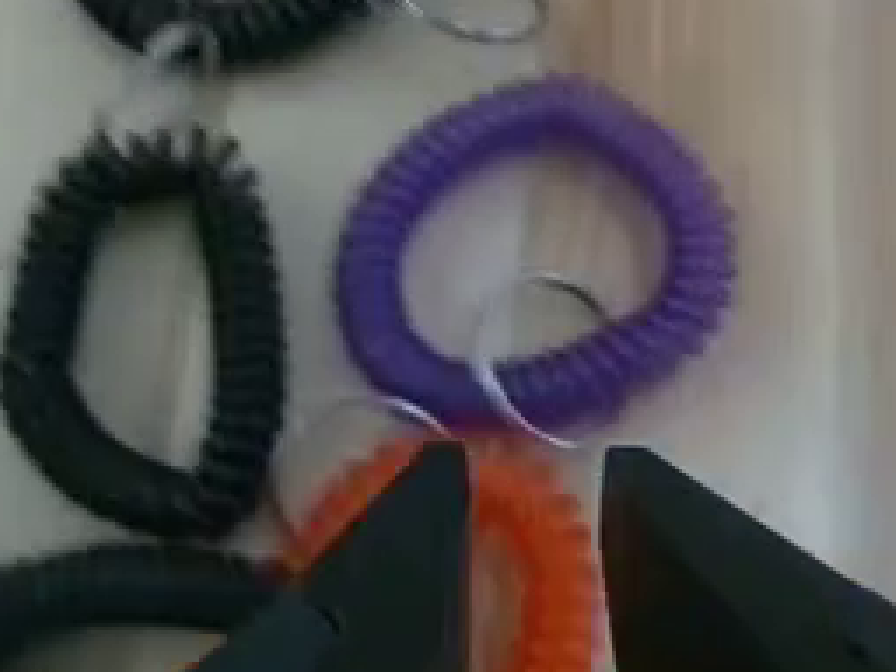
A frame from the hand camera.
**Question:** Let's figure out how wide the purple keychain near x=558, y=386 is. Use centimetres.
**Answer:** About 5.3cm.

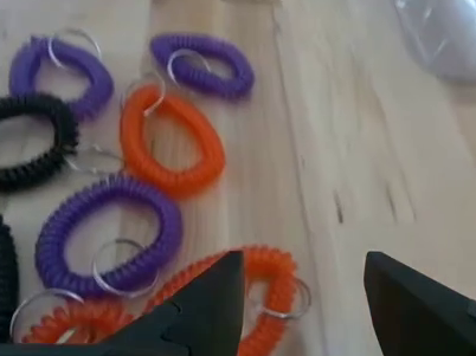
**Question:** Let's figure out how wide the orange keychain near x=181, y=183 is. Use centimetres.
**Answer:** About 5.3cm.

